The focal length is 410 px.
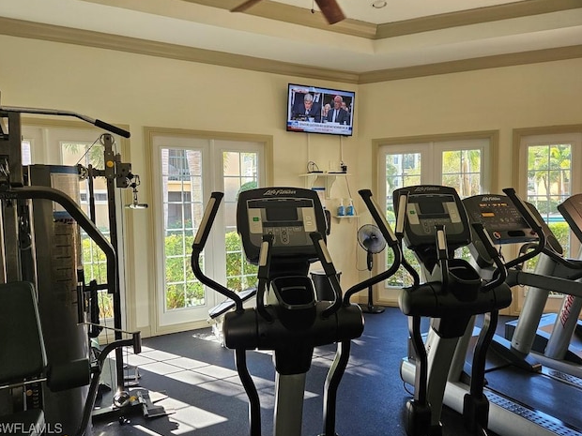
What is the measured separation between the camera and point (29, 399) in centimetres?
220

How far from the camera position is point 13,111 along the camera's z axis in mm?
2094

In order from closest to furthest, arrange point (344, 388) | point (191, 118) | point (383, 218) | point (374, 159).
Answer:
point (383, 218) < point (344, 388) < point (191, 118) < point (374, 159)

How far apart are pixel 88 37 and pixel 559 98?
504 centimetres

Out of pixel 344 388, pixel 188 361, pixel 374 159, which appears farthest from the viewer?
pixel 374 159

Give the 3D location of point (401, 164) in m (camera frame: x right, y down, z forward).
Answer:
(1.45, -0.70, 5.42)

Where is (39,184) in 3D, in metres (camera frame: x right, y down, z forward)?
(-1.48, -0.20, 2.43)

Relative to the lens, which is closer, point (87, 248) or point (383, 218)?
point (383, 218)

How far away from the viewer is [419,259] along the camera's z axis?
7.79 ft

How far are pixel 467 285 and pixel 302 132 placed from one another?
3503 mm

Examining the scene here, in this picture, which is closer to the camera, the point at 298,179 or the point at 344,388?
the point at 344,388

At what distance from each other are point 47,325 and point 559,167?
524 cm

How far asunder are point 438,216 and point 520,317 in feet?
5.54

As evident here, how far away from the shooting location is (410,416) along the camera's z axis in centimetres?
227

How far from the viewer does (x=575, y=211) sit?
297 cm

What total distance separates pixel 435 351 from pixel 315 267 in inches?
115

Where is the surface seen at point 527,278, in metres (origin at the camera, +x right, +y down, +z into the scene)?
(1.50, 0.39, 2.63)

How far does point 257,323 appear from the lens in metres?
1.64

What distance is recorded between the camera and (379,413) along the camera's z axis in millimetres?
2842

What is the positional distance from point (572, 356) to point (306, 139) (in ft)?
11.6

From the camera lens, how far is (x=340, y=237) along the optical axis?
5505 mm

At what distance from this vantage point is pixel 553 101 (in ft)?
15.3

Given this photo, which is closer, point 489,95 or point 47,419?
point 47,419
